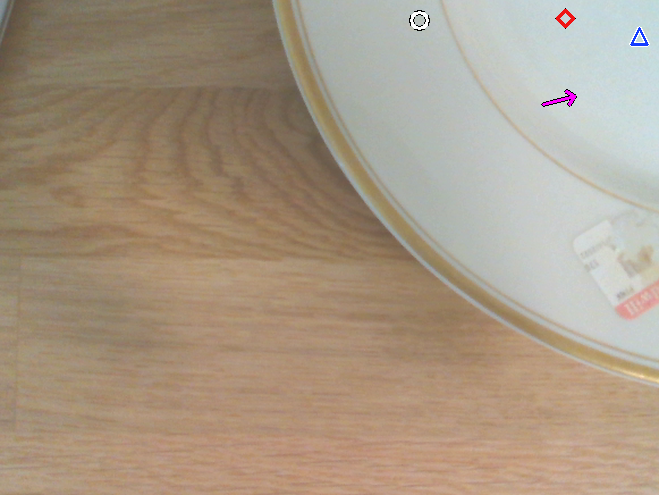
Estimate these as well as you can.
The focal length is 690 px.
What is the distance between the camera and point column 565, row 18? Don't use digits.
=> two hundred eight millimetres
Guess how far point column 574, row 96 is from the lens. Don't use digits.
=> two hundred seven millimetres
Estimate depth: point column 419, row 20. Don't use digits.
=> one hundred ninety-five millimetres
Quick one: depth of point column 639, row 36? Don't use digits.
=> two hundred seven millimetres
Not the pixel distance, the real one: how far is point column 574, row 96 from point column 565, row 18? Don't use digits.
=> twenty-four millimetres
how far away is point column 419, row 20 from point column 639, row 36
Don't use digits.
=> sixty-nine millimetres
